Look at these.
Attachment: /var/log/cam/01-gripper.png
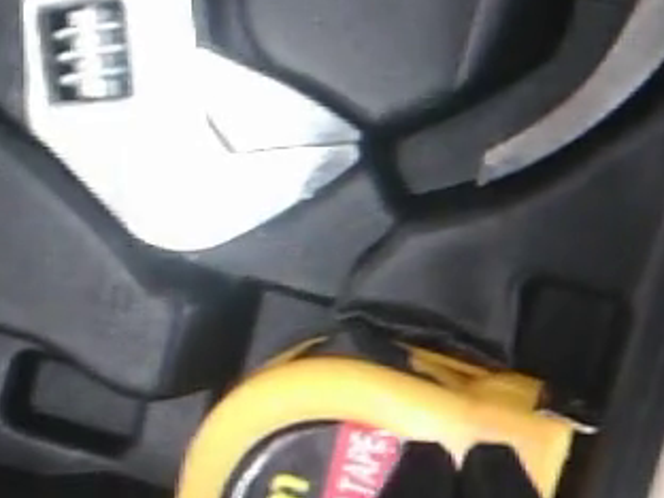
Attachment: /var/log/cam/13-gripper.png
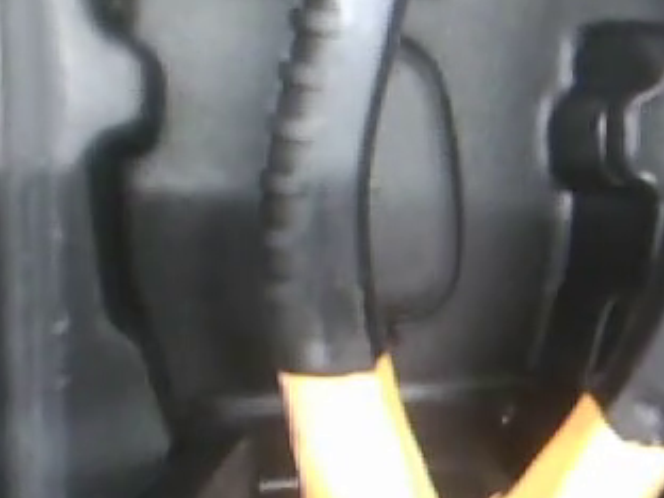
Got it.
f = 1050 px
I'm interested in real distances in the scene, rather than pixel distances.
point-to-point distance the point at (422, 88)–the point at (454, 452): 0.046 metres
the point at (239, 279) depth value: 0.122 metres
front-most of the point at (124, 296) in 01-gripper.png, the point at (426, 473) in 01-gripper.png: the point at (426, 473) in 01-gripper.png
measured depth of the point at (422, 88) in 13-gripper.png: 0.129 metres
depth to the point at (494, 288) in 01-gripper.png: 0.162 metres
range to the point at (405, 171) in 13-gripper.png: 0.129 metres
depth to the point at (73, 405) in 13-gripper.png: 0.111 metres
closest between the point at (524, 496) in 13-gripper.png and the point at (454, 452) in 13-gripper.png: the point at (524, 496) in 13-gripper.png
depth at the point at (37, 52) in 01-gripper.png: 0.172 metres
